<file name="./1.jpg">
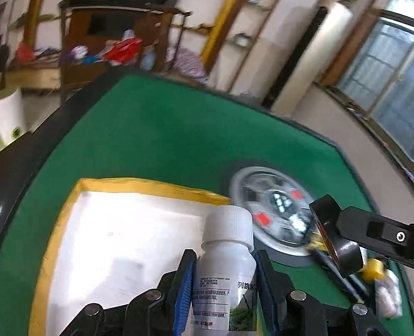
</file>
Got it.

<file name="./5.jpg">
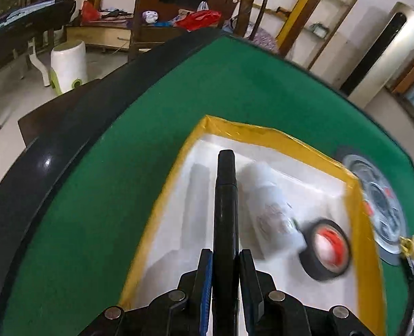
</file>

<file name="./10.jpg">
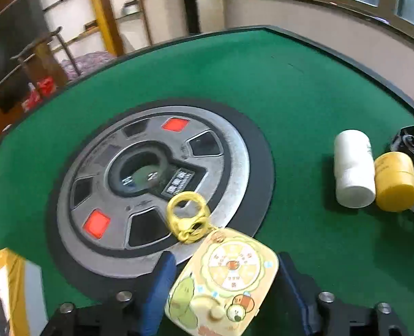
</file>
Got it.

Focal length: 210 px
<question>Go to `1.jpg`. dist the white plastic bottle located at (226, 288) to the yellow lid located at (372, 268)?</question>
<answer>0.357 meters</answer>
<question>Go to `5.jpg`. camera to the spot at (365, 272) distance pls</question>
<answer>0.128 meters</answer>
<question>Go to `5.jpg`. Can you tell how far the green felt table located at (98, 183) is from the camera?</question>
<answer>0.149 meters</answer>
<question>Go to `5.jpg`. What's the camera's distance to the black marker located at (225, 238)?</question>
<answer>0.112 meters</answer>
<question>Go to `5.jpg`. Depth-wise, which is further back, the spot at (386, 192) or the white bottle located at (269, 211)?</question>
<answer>the spot at (386, 192)</answer>
